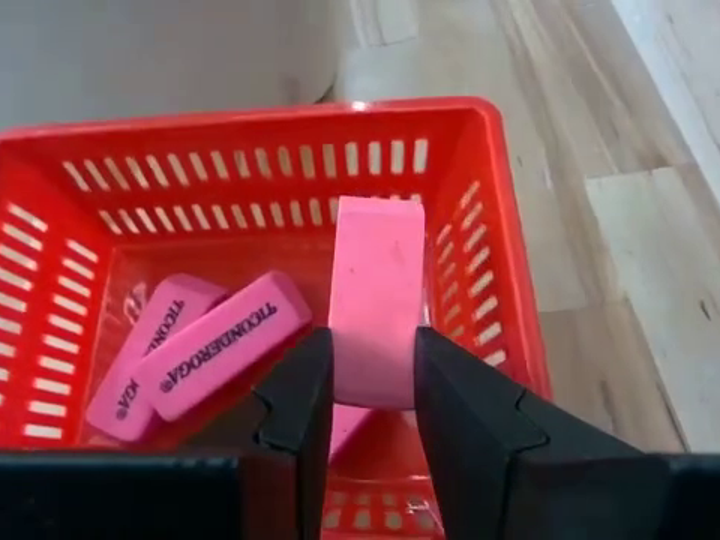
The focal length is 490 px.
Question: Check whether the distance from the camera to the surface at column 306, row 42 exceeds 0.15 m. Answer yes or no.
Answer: Yes

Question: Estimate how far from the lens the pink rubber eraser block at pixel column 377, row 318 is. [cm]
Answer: 10.5 cm

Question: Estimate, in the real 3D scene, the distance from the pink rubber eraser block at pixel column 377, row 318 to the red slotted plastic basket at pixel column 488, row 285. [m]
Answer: 0.036 m

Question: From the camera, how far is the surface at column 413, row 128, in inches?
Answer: 5.3 in

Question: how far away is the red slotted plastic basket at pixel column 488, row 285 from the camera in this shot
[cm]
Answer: 12.6 cm

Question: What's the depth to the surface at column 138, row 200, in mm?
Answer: 160 mm

